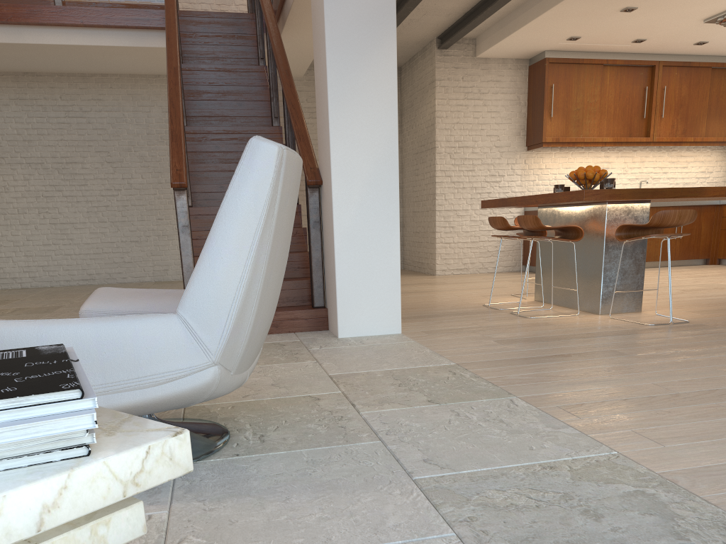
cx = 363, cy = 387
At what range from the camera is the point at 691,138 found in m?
8.62

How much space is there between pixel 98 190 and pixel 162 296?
7.49 m

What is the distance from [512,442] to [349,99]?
8.79 feet

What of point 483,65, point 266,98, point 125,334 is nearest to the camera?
point 125,334

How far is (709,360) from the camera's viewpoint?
10.5ft

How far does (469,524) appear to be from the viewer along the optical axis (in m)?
1.56

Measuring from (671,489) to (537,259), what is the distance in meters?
4.22

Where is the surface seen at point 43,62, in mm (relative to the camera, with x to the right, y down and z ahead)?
(-4069, -4137, 7874)

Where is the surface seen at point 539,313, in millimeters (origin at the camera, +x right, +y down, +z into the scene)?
(1423, -593, 4973)

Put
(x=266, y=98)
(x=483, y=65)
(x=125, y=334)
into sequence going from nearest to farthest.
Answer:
(x=125, y=334) < (x=266, y=98) < (x=483, y=65)

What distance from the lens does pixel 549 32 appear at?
712 centimetres

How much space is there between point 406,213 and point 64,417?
9569 millimetres

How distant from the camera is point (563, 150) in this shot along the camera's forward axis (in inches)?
343

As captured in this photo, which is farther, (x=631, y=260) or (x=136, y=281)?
(x=136, y=281)

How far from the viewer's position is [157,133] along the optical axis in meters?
8.86

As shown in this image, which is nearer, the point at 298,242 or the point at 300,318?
the point at 300,318

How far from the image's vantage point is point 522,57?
26.9 feet

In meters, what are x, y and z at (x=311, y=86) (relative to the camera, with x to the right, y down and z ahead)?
(-0.76, -4.47, 9.18)

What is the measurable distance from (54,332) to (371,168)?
2.78 metres

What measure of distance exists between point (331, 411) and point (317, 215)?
224 centimetres

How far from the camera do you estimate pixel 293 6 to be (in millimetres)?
6149

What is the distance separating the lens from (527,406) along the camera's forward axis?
253 cm

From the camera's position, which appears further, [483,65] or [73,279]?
[73,279]
